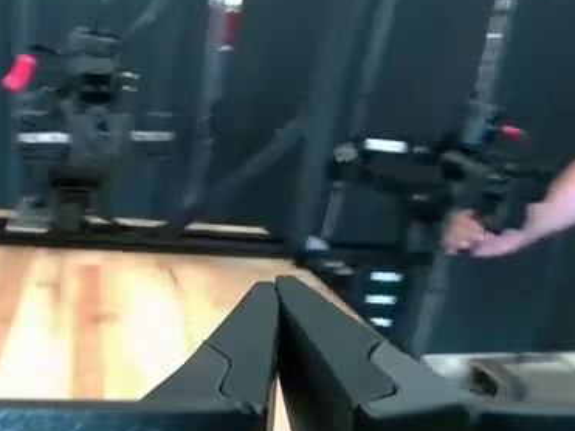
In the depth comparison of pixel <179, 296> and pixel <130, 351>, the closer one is pixel <130, 351>.
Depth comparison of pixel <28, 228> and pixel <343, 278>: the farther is pixel <343, 278>.
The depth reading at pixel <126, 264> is 67.5 centimeters.
